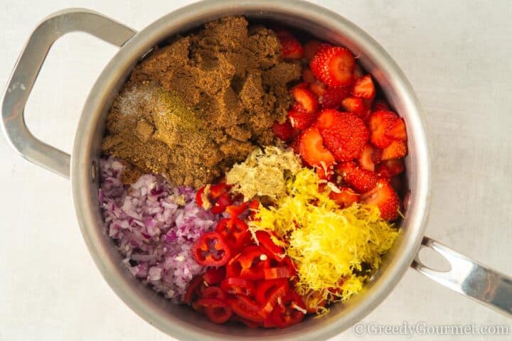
far object the lemon zest pile vs the point at (x=491, y=50) ... the point at (x=491, y=50)
the chopped red onion z distance from camera ... 445mm
viewer distance to the chopped strawberry located at (x=342, y=133) ... 434mm
depth at the point at (x=507, y=240) ... 491mm
